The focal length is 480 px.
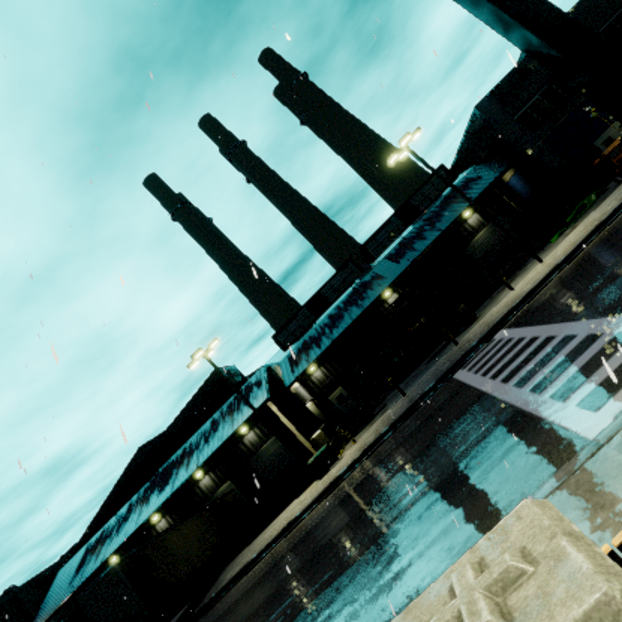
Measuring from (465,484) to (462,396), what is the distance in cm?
707

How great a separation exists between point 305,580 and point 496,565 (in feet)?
43.2

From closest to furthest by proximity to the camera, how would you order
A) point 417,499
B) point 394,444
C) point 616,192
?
point 417,499 < point 394,444 < point 616,192

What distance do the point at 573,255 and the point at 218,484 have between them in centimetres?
2890

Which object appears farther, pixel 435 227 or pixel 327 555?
pixel 435 227

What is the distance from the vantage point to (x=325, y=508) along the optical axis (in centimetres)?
1975

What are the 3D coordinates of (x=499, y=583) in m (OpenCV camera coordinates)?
(0.72, 1.06, 1.95)

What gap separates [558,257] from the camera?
912 inches

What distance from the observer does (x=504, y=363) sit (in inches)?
619

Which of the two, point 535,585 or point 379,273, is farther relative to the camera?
point 379,273

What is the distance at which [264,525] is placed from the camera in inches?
1431

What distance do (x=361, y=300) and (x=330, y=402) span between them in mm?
9880

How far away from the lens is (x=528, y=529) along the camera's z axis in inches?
85.4

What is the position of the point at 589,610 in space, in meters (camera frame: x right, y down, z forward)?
(0.84, 0.91, 1.56)

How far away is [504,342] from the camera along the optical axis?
18.5 m

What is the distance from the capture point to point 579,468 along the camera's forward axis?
6417mm

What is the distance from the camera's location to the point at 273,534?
23.6 metres

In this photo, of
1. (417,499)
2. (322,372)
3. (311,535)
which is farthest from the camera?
(322,372)

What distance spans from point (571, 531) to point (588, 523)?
410 cm

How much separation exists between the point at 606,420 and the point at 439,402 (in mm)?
11548

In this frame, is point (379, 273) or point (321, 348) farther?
point (379, 273)

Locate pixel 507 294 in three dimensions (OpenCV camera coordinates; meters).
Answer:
(11.16, -0.97, 28.39)

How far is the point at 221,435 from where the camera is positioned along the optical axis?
1273 inches
